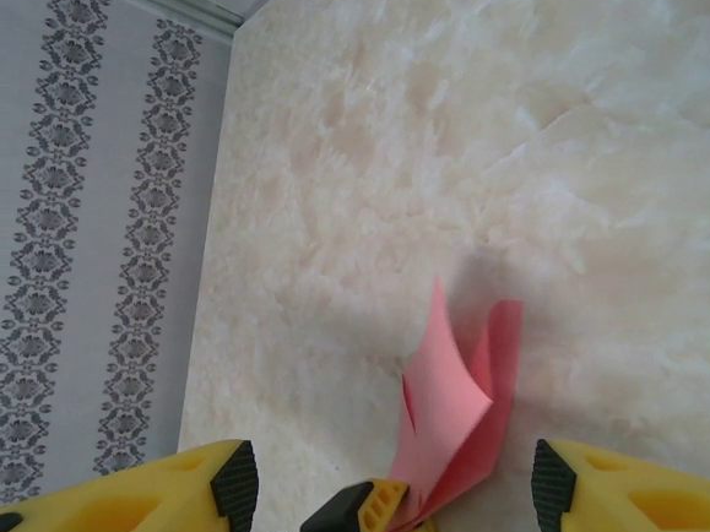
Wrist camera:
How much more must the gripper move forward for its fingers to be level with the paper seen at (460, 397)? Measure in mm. 141
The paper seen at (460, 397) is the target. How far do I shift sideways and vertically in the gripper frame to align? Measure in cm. right by 3.7, down by 10.0
